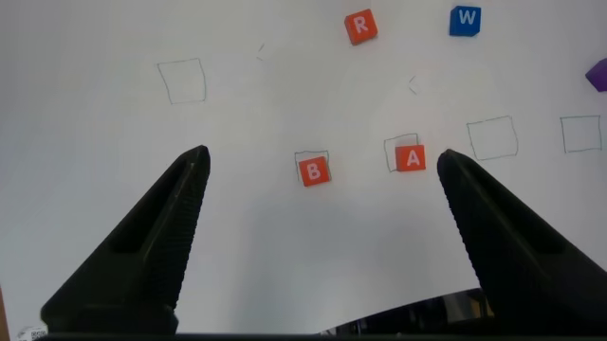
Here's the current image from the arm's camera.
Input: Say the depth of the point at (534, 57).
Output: about 14.8 in
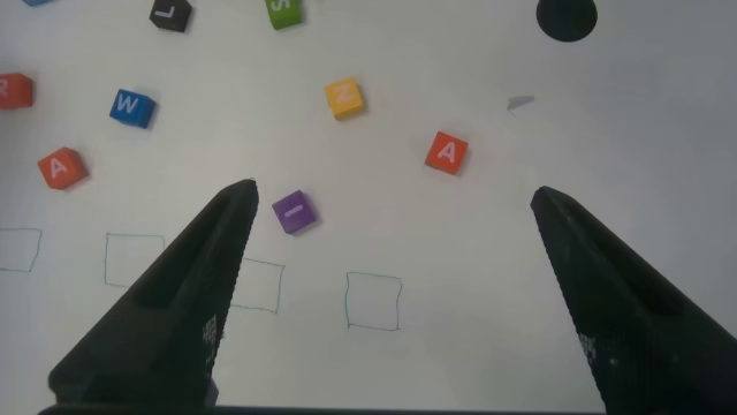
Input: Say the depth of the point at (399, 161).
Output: about 14.0 in
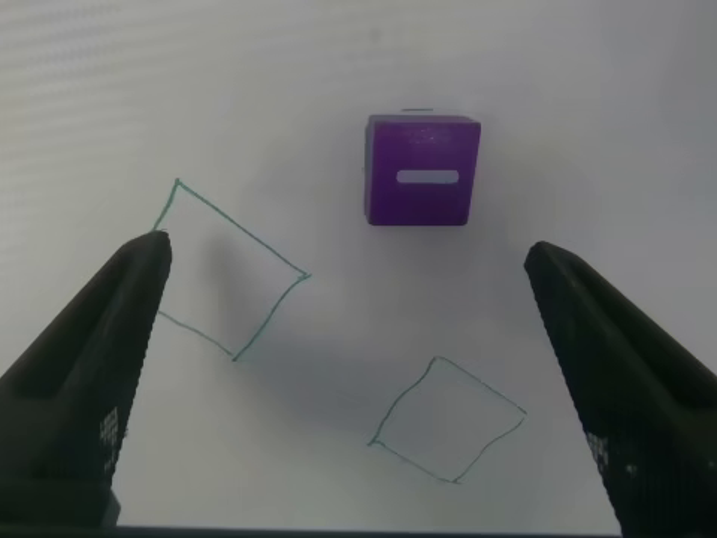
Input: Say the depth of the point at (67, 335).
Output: about 3.3 in
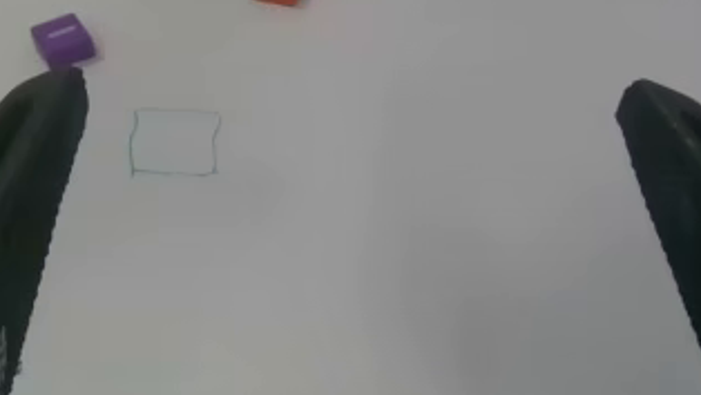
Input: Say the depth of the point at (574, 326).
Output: about 13.9 in
